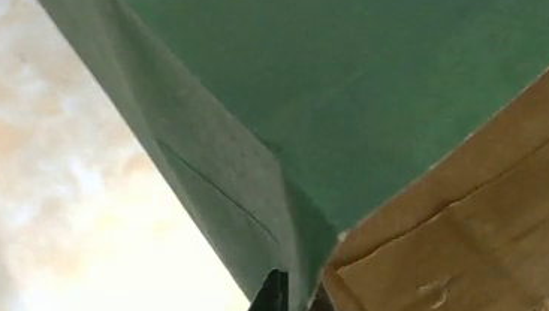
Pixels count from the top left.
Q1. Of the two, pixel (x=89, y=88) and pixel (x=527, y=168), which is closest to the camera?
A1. pixel (x=527, y=168)

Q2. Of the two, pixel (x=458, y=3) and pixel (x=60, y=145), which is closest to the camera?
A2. pixel (x=458, y=3)

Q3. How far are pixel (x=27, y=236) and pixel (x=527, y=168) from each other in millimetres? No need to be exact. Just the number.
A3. 245

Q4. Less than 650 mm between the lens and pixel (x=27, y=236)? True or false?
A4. true

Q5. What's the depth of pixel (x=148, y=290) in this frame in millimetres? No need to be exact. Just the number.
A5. 349

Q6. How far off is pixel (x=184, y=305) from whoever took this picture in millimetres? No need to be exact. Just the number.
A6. 355

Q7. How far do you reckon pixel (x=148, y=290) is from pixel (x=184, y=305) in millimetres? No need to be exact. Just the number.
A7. 22

